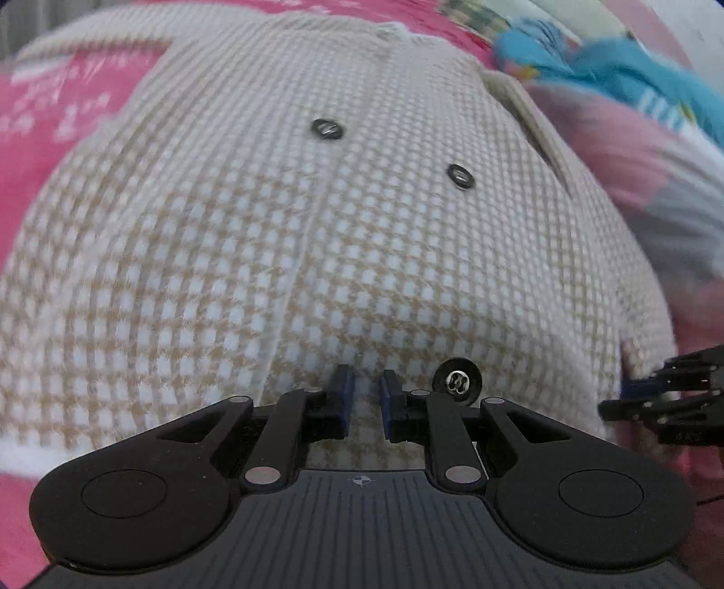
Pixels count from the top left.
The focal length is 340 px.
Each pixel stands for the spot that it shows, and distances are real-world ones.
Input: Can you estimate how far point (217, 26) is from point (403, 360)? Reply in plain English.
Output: I'd say 38.0 centimeters.
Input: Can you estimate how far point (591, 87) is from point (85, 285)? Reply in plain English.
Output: I'd say 63.7 centimeters.
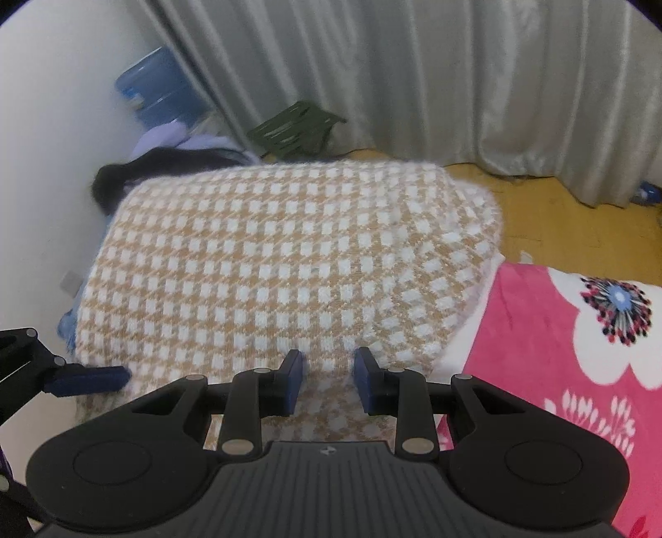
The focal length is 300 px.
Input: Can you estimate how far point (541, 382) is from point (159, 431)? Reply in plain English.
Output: I'd say 37.6 centimeters.
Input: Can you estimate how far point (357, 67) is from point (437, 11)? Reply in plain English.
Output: I'd say 28.8 centimeters.
